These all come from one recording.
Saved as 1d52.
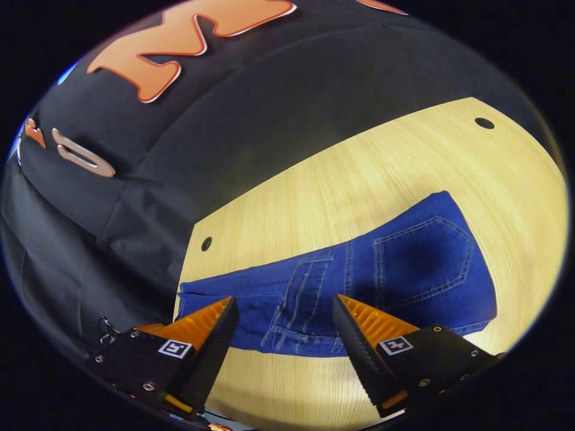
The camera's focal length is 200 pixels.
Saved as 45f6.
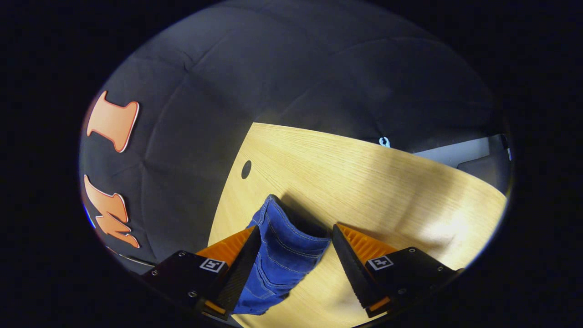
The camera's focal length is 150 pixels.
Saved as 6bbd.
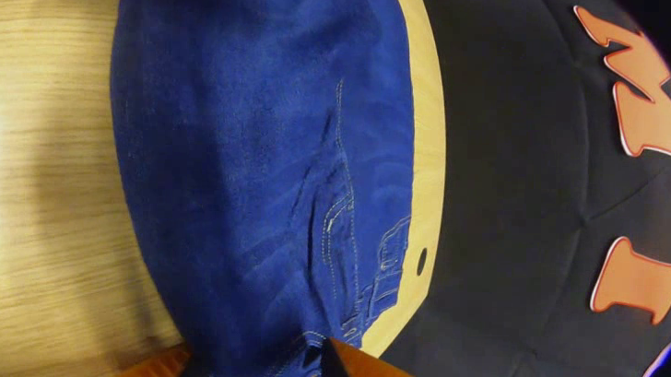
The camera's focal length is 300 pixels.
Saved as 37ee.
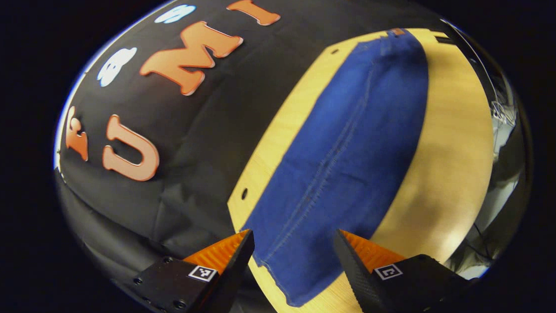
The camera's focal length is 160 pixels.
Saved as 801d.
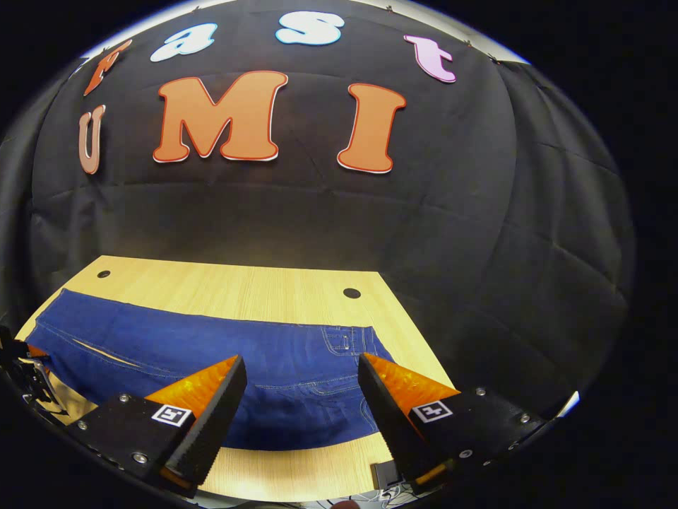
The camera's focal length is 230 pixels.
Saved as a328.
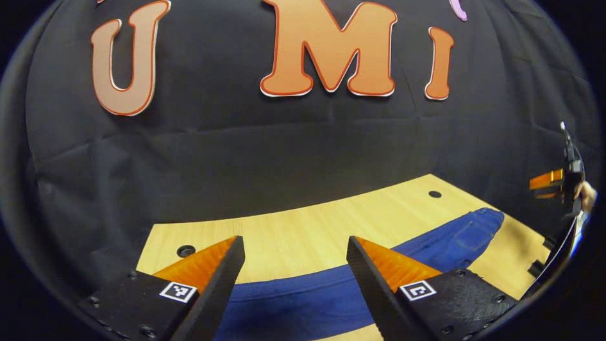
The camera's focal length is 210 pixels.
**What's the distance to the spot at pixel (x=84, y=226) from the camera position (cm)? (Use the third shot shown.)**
It's 7.2cm away.

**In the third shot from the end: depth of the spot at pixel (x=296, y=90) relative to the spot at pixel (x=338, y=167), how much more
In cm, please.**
Close to 42.7cm.

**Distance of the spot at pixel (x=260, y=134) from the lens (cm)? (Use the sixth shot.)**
The depth is 21.8cm.

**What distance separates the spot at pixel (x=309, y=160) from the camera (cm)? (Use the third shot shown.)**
The spot at pixel (x=309, y=160) sits about 16.5cm away.

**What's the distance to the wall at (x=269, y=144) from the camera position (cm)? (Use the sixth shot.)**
About 22.8cm from the camera.

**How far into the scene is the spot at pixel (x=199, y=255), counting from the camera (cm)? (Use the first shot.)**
It's about 54.3cm away.

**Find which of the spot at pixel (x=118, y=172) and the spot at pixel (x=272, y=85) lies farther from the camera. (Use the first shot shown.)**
Farther: the spot at pixel (x=118, y=172)

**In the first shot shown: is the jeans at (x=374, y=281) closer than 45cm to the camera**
Yes.

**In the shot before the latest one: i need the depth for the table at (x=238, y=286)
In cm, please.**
It's roughly 56.9cm from the lens.

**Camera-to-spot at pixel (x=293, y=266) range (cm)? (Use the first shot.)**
It's about 29.2cm away.

